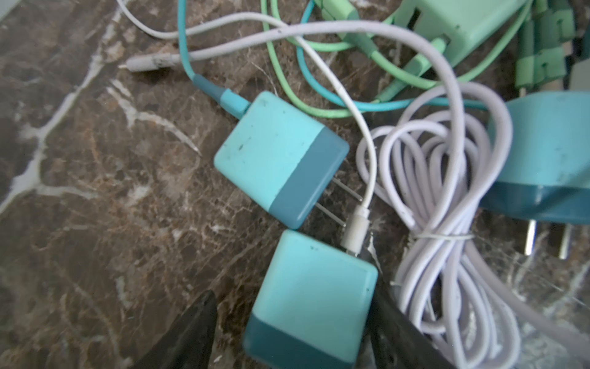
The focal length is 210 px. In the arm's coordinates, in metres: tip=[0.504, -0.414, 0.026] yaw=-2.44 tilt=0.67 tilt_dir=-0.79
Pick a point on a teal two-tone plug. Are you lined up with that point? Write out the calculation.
Teal two-tone plug: pixel (309, 300)
Going straight down, the gripper lands at: (290, 304)
Error right in the image ≈ 0.008 m
Error up in the image ≈ 0.006 m
Image right, in the arm's axes = (cos(yaw), sin(yaw)) = (cos(-2.44), sin(-2.44)) = (-0.764, -0.645)
Image up, in the arm's axes = (-sin(yaw), cos(yaw)) = (0.645, -0.764)
Move = error right × image right + error up × image up = 0.008 × (-0.764, -0.645) + 0.006 × (0.645, -0.764) = (-0.002, -0.010) m
Goal = tip + move = (0.504, -0.414) + (-0.002, -0.010) = (0.502, -0.424) m
Length of the move = √((-0.002)² + (-0.010)²) = 0.010 m
Lined up (within 0.02 m)? 0.010 < 0.02, so yes
